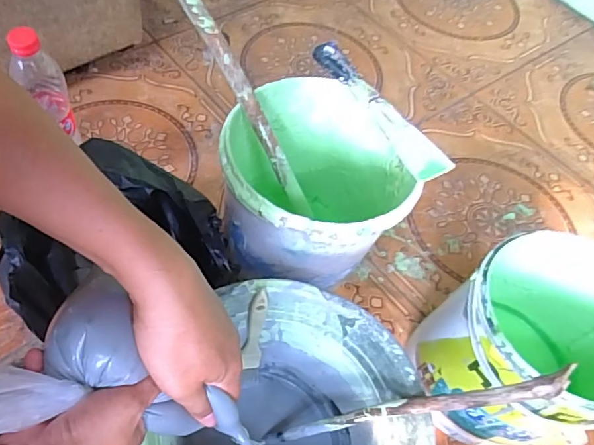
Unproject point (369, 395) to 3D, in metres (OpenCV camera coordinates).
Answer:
(0.068, 0.168, 0.482)

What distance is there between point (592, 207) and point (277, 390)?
1.914 feet

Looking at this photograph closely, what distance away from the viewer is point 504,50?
41.75 inches

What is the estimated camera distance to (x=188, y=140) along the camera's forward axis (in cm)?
77.2

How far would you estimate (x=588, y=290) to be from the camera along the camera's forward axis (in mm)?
563

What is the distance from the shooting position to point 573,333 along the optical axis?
609 millimetres

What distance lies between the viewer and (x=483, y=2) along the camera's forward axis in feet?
3.765

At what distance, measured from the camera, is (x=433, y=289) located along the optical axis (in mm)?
700

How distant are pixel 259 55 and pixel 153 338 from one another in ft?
2.433

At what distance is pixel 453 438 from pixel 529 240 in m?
0.235

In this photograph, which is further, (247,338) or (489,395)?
(247,338)

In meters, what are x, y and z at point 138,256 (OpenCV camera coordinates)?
(-0.090, 0.019, 0.268)

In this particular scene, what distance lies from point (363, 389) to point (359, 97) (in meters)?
0.316

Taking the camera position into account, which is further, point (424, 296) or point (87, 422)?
point (424, 296)

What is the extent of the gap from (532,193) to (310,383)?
500 mm

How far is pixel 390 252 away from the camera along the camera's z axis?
72.3cm

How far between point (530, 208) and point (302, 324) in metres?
0.490

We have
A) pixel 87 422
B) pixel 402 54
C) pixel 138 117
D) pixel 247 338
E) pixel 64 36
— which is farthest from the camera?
pixel 402 54

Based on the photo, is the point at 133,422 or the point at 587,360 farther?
the point at 587,360

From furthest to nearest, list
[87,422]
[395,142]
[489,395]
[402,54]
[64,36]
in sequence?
[402,54] > [64,36] > [395,142] > [489,395] > [87,422]

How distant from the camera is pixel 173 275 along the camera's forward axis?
0.919ft

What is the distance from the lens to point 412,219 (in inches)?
30.09

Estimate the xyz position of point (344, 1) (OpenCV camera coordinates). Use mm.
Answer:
(82, -428, 1061)
